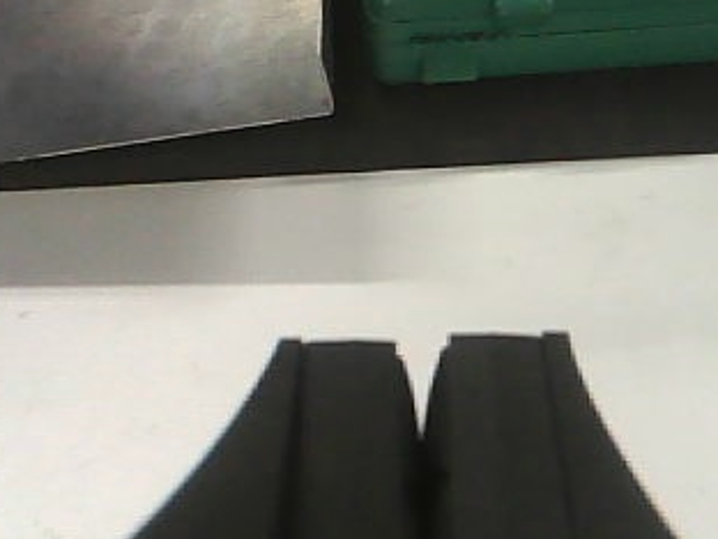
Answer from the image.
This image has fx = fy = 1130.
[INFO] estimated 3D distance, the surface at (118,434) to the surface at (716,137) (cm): 40.9
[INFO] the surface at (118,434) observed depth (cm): 58.0
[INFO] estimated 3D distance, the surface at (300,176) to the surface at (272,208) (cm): 3.3
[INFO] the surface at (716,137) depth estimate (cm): 71.9
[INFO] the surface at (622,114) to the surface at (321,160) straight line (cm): 19.6
